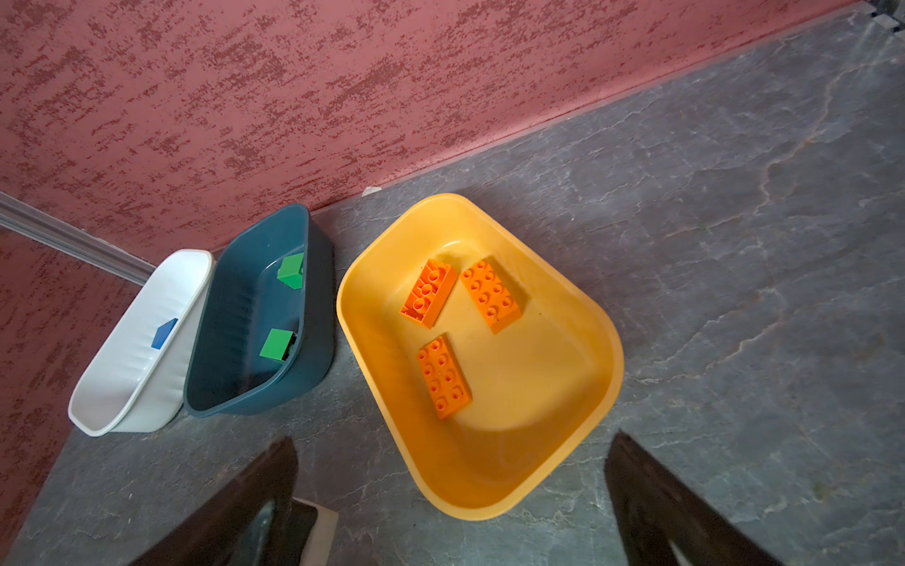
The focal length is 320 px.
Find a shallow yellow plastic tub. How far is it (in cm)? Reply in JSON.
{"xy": [542, 372], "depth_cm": 26.6}
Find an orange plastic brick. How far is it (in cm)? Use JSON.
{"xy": [435, 284], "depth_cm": 33.0}
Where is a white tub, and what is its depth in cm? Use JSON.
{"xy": [149, 397], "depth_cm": 39.4}
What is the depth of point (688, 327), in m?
0.243
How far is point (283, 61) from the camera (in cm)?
36.3
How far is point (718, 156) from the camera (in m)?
0.294
